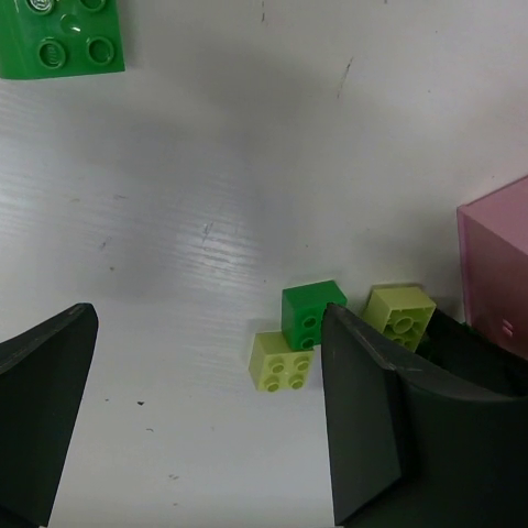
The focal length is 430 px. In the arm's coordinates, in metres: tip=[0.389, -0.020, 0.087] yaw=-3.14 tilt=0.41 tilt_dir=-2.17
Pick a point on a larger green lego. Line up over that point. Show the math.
Larger green lego: at (55, 39)
Going straight down, the gripper lands at: (163, 225)
Offset right in the picture ≈ -0.035 m
Offset up in the picture ≈ 0.083 m
Picture right, in the arm's axes = (cos(yaw), sin(yaw)) = (cos(-3.14), sin(-3.14)) = (-1.000, -0.002)
Picture up, in the arm's axes = (-sin(yaw), cos(yaw)) = (0.002, -1.000)
Move = offset right × picture right + offset up × picture up = -0.035 × (-1.000, -0.002) + 0.083 × (0.002, -1.000) = (0.035, -0.083) m
Goal = tip + move = (0.389, -0.020) + (0.035, -0.083) = (0.424, -0.103) m
Length of the move = √(0.035² + (-0.083)²) = 0.090 m
Lined up before moving (within 0.02 m)? 0.090 ≥ 0.02, so no
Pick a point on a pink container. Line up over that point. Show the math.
Pink container: at (517, 264)
Going straight down, the gripper lands at: (163, 225)
Offset right in the picture ≈ 0.172 m
Offset up in the picture ≈ -0.019 m
Picture right, in the arm's axes = (cos(yaw), sin(yaw)) = (cos(-3.14), sin(-3.14)) = (-1.000, -0.002)
Picture up, in the arm's axes = (-sin(yaw), cos(yaw)) = (0.002, -1.000)
Move = offset right × picture right + offset up × picture up = 0.172 × (-1.000, -0.002) + (-0.019) × (0.002, -1.000) = (-0.172, 0.019) m
Goal = tip + move = (0.389, -0.020) + (-0.172, 0.019) = (0.217, -0.001) m
Length of the move = √((-0.172)² + 0.019²) = 0.173 m
Lined up before moving (within 0.02 m)? 0.173 ≥ 0.02, so no
